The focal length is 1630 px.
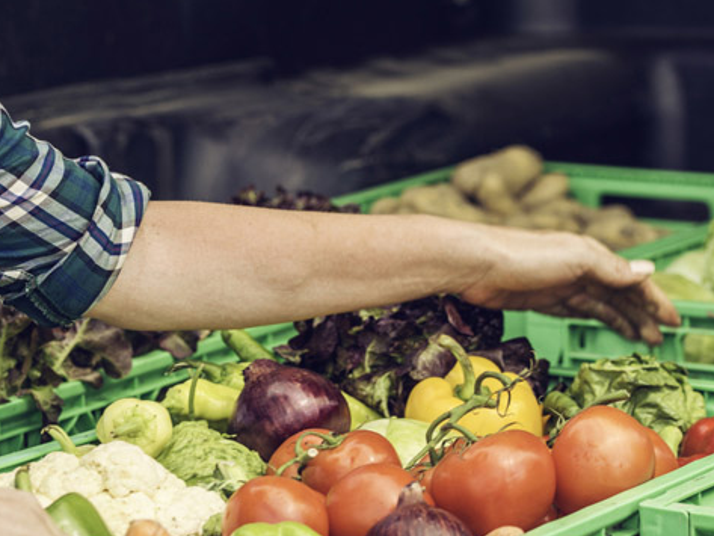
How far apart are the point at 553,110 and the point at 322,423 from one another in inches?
92.2

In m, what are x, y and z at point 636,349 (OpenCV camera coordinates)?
(0.52, 0.15, 3.02)

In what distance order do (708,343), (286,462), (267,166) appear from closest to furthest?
(286,462), (708,343), (267,166)

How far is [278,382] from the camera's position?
260 cm

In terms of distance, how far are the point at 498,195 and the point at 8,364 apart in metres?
1.87

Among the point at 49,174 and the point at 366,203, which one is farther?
the point at 366,203

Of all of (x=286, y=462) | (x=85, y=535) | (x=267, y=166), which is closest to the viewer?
(x=85, y=535)

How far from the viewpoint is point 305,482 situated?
2.37 metres

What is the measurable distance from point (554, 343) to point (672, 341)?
8.7 inches

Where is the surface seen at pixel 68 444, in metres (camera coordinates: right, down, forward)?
(-0.43, 0.26, 2.42)

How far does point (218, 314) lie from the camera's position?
2.44 meters

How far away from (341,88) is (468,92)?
391 millimetres

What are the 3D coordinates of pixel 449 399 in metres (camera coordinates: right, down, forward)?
(0.15, 0.21, 2.66)

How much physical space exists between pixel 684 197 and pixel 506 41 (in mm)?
1114

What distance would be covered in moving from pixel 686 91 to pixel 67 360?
2.74 m

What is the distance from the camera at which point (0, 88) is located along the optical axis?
11.9 ft

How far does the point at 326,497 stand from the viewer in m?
2.24

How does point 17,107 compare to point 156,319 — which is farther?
point 17,107

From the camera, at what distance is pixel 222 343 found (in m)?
3.07

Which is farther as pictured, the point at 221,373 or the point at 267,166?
the point at 267,166

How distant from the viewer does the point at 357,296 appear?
2.55 m

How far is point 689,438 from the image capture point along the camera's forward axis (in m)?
2.67

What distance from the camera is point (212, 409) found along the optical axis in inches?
107
